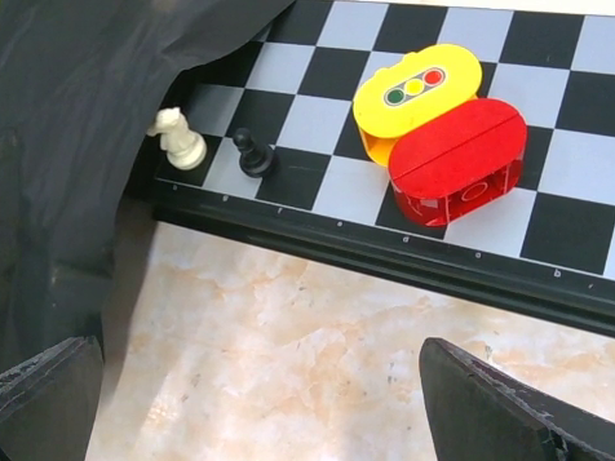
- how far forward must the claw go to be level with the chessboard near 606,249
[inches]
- 3.5 inches
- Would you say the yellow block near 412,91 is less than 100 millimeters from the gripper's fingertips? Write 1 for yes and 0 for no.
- 0
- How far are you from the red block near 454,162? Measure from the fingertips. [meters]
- 0.154 meters
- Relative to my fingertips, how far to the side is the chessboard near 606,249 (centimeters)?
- Right 15.7 centimeters
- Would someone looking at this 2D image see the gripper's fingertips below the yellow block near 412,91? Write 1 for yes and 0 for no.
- 1
